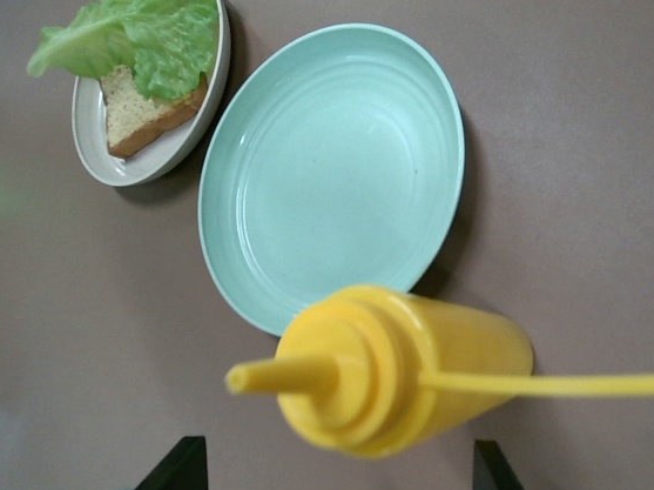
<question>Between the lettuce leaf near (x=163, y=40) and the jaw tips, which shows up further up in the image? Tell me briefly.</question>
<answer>In the image, the lettuce leaf near (x=163, y=40) appears further up.</answer>
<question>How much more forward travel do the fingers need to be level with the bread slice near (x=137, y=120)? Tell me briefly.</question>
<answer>Approx. 24.7 cm.</answer>
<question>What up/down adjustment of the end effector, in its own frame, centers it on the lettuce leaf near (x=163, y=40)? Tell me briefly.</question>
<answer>Go 22.7 cm up.</answer>
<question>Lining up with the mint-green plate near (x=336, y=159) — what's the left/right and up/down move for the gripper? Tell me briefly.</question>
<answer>Slide 1.3 cm to the left and 12.6 cm up.</answer>
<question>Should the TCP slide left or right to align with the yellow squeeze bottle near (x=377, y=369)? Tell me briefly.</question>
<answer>Confirmed: right.</answer>
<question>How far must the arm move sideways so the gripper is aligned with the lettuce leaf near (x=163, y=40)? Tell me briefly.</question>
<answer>Maybe 15.2 cm to the left.</answer>
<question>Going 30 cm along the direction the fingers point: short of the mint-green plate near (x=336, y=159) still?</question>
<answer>no</answer>
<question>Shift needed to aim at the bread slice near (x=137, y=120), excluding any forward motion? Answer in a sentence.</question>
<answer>The move is 19.0 cm to the left and 17.3 cm up.</answer>
